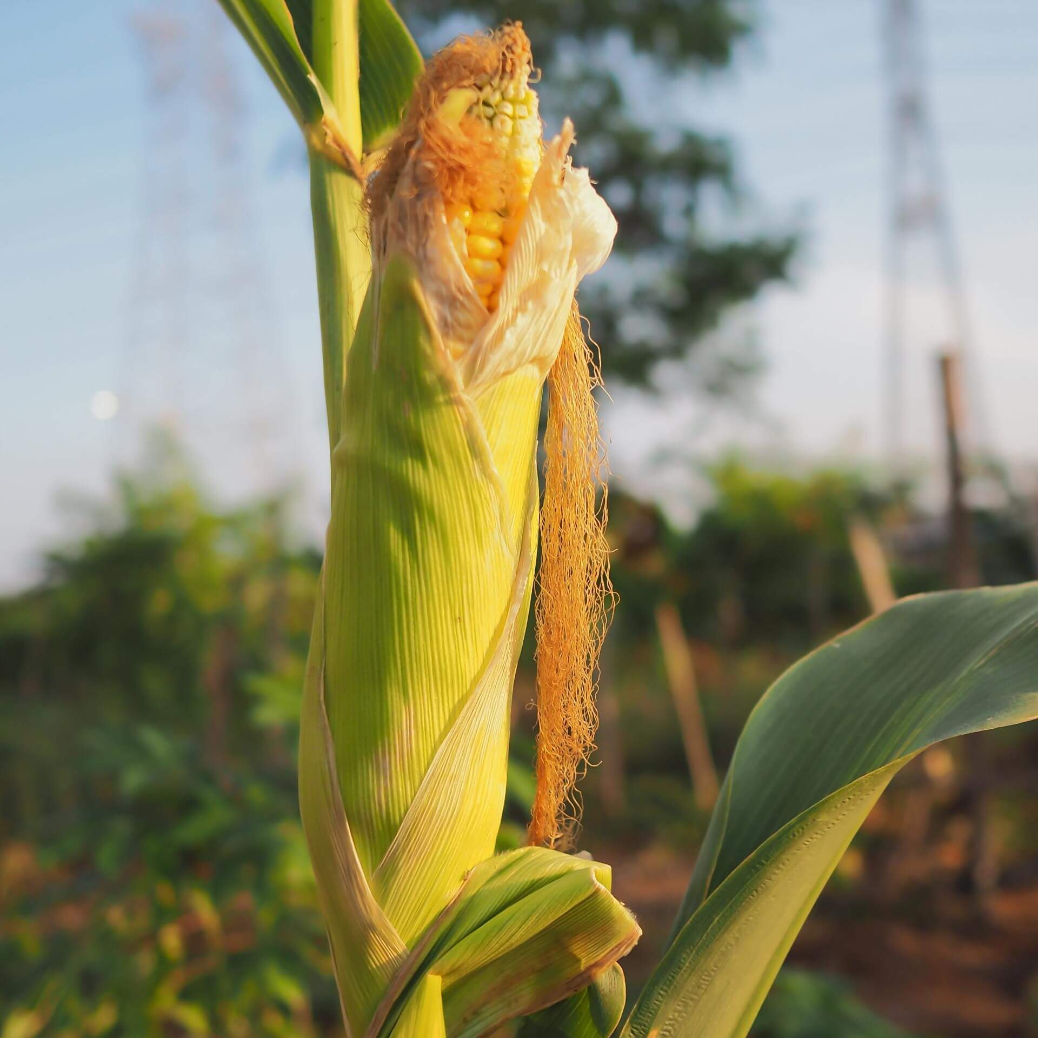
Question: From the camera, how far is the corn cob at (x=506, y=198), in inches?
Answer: Seen from the camera, the corn cob at (x=506, y=198) lies at a depth of 13.5 inches.

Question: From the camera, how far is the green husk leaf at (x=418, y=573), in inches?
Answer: Seen from the camera, the green husk leaf at (x=418, y=573) lies at a depth of 13.1 inches.

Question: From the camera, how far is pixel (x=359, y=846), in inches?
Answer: Seen from the camera, pixel (x=359, y=846) lies at a depth of 13.2 inches.

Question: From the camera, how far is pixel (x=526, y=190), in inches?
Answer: Seen from the camera, pixel (x=526, y=190) lies at a depth of 13.6 inches.

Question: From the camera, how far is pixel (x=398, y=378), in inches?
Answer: Seen from the camera, pixel (x=398, y=378) lies at a depth of 12.9 inches.

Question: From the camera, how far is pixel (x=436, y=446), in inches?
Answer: Seen from the camera, pixel (x=436, y=446) lies at a depth of 13.1 inches.

